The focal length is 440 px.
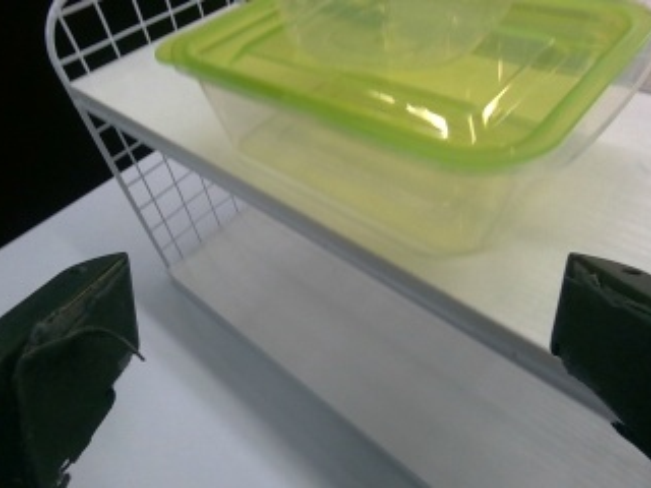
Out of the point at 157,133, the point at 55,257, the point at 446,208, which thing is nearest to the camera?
the point at 446,208

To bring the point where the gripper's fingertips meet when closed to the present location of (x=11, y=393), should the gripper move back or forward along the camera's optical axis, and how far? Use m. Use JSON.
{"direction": "back", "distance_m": 0.057}

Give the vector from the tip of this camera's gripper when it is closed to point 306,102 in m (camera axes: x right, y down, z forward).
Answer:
(-0.009, -0.049, 0.020)

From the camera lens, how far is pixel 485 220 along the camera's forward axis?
0.154m

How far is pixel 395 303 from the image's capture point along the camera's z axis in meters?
0.360

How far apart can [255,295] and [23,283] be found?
258 mm

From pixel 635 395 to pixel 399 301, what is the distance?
0.287 m

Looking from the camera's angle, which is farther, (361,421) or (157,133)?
(361,421)

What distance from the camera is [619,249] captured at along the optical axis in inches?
5.73

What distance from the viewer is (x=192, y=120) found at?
22.9 cm

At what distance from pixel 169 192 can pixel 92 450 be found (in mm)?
290

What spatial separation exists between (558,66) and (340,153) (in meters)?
0.076

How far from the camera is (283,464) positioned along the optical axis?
301 millimetres

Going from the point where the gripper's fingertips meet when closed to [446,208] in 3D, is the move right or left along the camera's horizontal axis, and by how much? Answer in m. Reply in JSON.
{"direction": "right", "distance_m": 0.039}

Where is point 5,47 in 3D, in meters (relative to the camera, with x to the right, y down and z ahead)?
(-0.519, -0.319, 0.686)

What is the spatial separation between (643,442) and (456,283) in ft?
0.234

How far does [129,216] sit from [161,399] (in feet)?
0.776

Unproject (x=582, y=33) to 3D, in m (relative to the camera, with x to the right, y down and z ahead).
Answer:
(0.087, -0.072, 0.154)

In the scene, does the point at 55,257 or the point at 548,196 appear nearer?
the point at 548,196

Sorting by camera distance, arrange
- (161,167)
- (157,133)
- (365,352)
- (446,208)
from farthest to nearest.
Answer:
(161,167) > (365,352) > (157,133) > (446,208)

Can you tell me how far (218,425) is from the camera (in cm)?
32.3

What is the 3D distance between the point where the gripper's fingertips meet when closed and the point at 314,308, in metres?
0.257

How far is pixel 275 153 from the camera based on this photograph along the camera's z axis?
7.50 inches

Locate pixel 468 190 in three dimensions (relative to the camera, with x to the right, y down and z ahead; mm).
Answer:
(46, -17, 145)

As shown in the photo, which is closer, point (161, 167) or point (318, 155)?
point (318, 155)

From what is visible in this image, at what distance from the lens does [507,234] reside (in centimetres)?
15.4

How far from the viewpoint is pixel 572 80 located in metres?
0.133
